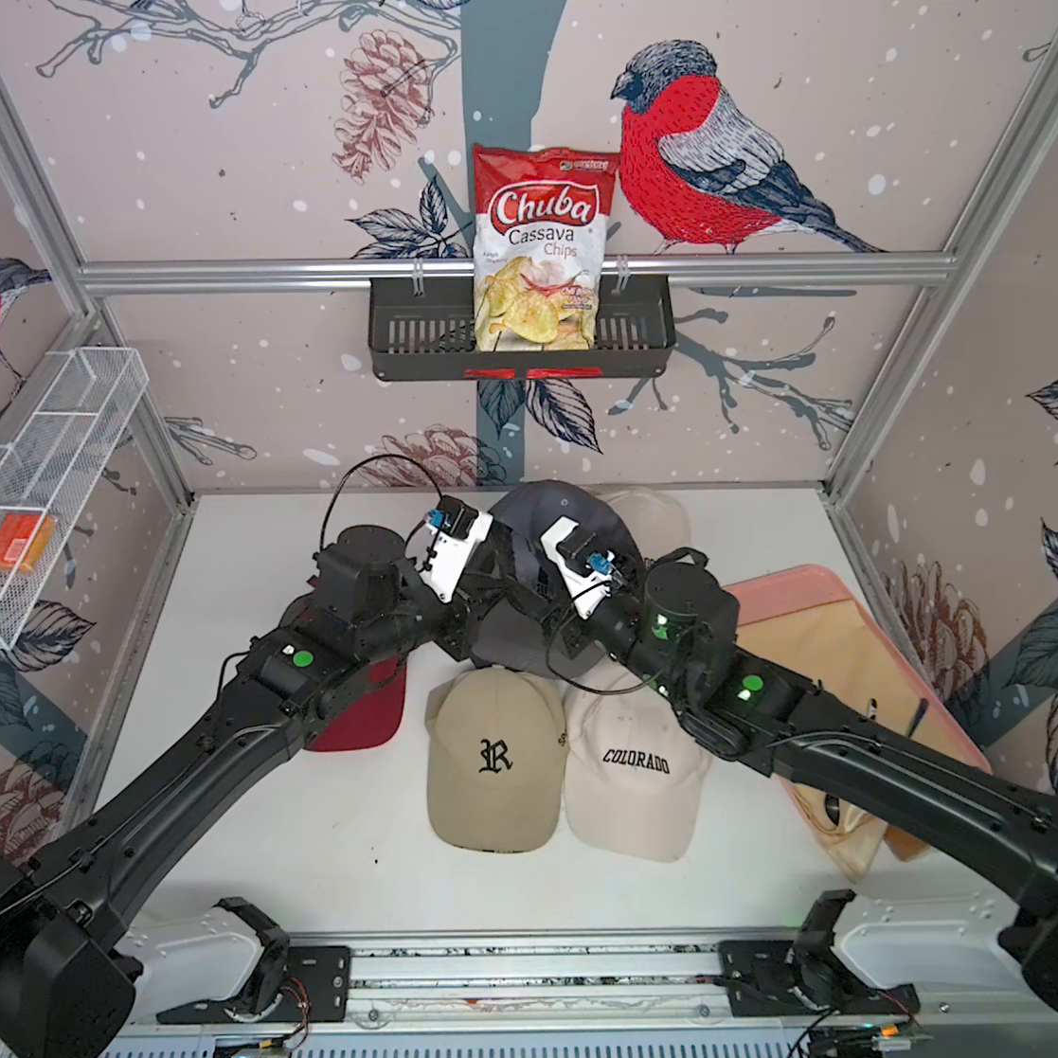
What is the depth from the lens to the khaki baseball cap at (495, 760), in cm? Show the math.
Edges: (426, 760), (564, 760)
Physical span: about 17.8 cm
Apparent span = 564 - 426 = 138 px
Focal length: about 690 px
Distance from the camera = focal length * physical span / apparent span = 690 * 17.8 / 138 = 89.0 cm
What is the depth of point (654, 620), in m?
0.540
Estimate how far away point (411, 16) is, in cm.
75.8
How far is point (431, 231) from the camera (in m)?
0.947
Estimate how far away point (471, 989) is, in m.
0.756
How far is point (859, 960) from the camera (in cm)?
61.4
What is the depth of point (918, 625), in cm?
106.8
